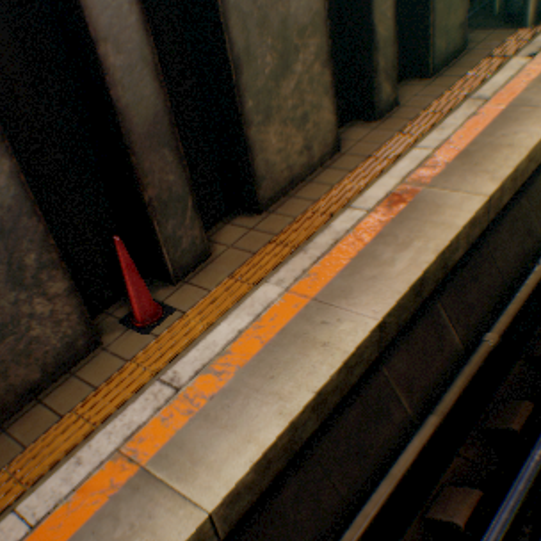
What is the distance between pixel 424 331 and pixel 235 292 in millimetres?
1715

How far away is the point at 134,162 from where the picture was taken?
4.64 meters

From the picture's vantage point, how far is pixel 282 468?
3869 millimetres

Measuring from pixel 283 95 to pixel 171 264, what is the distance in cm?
212

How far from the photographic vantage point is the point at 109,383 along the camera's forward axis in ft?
14.2

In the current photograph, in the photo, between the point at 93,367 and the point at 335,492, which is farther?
the point at 93,367

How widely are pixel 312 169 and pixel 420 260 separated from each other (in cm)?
214

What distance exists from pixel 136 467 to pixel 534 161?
17.4 ft

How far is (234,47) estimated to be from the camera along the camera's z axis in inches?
208

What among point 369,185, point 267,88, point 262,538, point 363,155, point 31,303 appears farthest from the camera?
point 363,155

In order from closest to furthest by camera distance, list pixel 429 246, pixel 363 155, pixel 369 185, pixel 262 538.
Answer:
pixel 262 538, pixel 429 246, pixel 369 185, pixel 363 155

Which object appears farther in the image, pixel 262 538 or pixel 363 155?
pixel 363 155

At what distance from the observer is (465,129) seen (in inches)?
275

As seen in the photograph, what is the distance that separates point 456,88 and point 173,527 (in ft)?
22.3

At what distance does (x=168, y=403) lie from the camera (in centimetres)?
410

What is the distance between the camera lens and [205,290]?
5.19 metres

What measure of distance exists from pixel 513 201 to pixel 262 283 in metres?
3.06

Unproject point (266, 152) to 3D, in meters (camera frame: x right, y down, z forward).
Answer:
(-0.08, -1.17, 5.98)

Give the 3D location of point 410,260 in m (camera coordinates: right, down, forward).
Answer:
(1.17, -0.06, 5.07)

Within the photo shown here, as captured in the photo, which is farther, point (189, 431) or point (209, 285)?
point (209, 285)

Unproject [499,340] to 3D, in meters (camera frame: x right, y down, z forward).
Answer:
(2.29, 0.75, 6.02)

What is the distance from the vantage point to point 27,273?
4.07 m

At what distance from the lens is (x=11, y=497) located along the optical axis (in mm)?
3545
